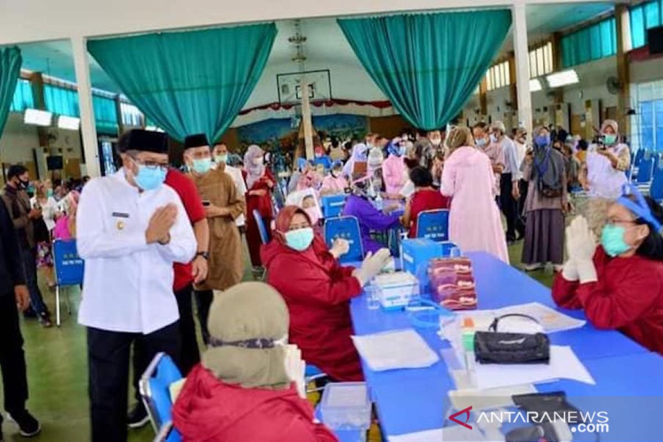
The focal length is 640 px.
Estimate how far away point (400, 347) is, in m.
2.008
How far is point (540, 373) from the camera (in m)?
1.680
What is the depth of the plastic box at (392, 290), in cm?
250.0
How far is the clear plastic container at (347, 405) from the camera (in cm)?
206.1
